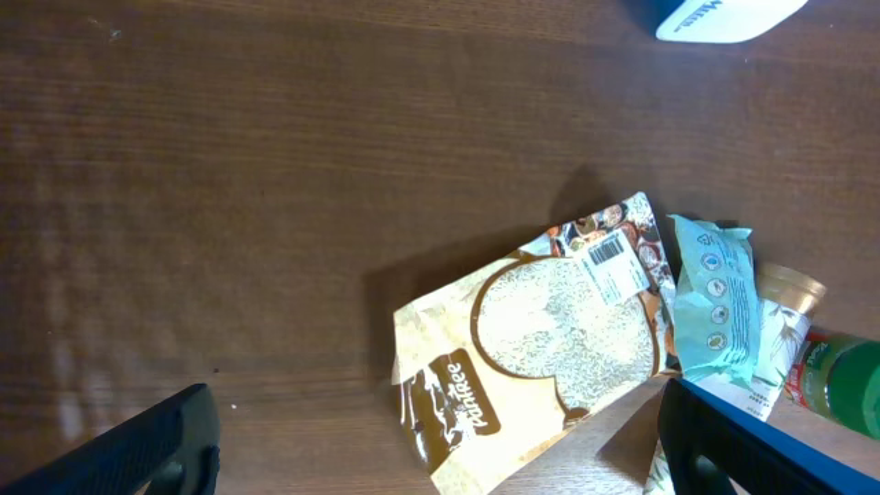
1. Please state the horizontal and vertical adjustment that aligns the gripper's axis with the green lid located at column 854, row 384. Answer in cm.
right: 28.1 cm, down: 14.3 cm
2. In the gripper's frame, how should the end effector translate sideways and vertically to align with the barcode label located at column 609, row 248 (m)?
right: 0.125 m, down: 0.074 m
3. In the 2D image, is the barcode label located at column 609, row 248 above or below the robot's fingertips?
above
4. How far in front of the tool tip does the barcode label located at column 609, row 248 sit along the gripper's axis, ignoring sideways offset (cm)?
22.8 cm
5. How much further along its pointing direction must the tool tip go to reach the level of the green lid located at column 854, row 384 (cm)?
16.0 cm
